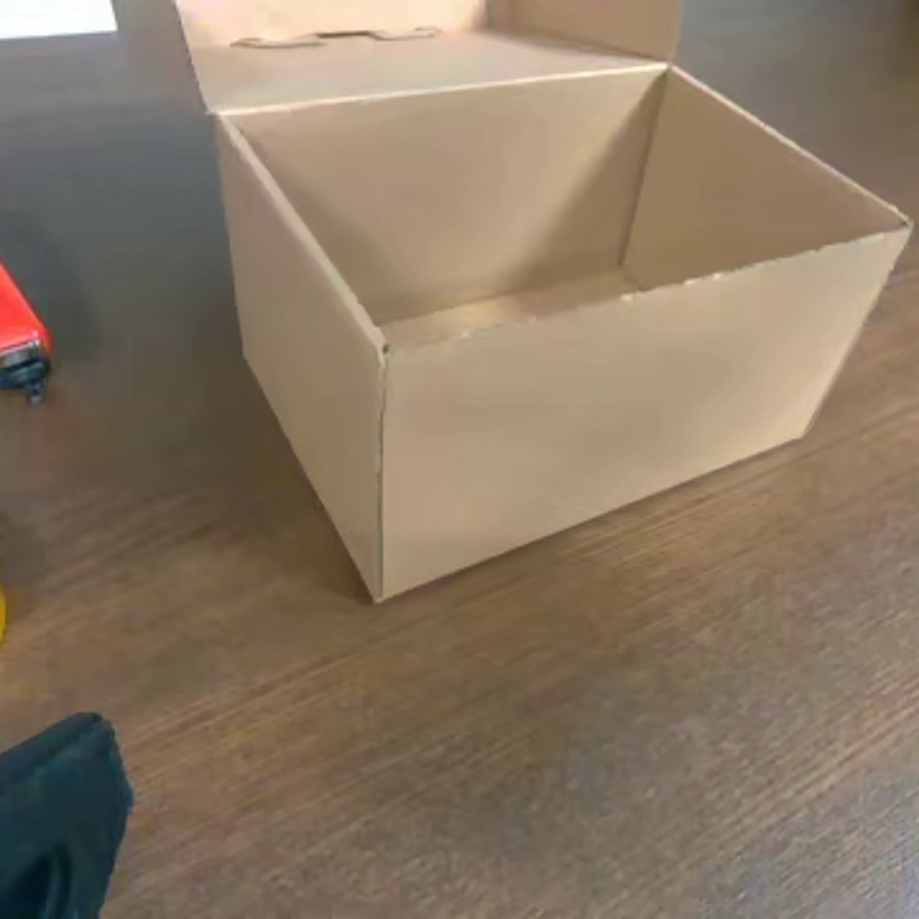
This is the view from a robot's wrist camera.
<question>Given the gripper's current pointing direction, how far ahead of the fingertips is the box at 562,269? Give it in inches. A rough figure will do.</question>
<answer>13</answer>
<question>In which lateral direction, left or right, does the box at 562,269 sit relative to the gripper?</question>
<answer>right</answer>
